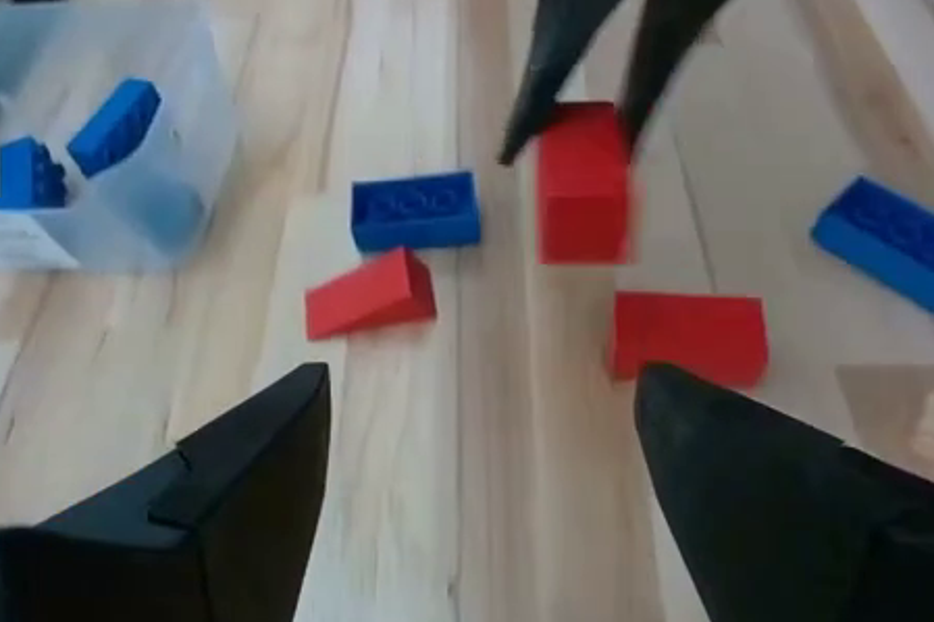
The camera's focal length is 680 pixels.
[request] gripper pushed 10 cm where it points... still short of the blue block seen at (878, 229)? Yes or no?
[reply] Yes.
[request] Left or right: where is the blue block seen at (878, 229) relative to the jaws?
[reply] right
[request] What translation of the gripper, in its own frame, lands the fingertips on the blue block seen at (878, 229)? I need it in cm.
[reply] right: 20.0, down: 2.8, forward: 20.0
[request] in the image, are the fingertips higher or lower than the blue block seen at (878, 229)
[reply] Lower.
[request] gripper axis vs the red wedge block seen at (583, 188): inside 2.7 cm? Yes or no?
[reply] No.
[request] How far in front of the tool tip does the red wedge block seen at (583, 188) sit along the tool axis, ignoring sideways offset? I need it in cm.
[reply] 11.7
